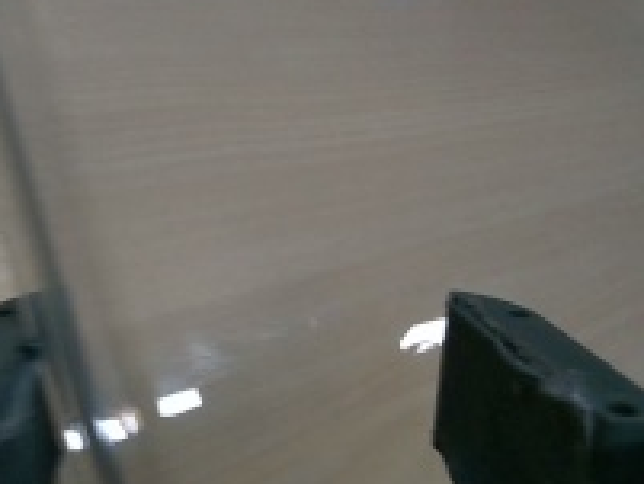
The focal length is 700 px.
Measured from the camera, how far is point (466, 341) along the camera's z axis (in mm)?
97

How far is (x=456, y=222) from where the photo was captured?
0.640 feet

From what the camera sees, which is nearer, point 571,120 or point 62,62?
point 62,62

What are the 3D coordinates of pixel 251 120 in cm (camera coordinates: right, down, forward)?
(-1.7, -2.8, 16.5)

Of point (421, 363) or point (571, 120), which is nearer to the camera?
point (421, 363)

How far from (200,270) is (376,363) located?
0.04m

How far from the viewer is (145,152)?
142 mm

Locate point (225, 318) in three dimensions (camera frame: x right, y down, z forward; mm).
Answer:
(-19, 15, 135)

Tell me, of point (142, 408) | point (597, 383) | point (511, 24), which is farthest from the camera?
point (511, 24)

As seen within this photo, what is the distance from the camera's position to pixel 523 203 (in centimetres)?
21.9

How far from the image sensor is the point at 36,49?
137 millimetres

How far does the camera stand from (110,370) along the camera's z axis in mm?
99

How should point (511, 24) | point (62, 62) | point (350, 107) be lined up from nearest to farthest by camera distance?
point (62, 62) < point (350, 107) < point (511, 24)

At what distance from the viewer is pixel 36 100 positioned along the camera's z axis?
131 mm

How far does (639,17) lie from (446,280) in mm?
227

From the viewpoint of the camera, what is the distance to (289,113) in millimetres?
175

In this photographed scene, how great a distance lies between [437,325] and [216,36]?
8.7 cm

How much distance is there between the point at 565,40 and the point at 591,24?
0.096 feet

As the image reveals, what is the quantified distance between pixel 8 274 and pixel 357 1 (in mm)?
148

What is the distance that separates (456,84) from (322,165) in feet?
0.24

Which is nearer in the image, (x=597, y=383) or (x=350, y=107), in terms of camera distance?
(x=597, y=383)

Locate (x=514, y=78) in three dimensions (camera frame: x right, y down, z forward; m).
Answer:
(0.063, -0.054, 0.252)

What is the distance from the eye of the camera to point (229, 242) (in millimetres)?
145
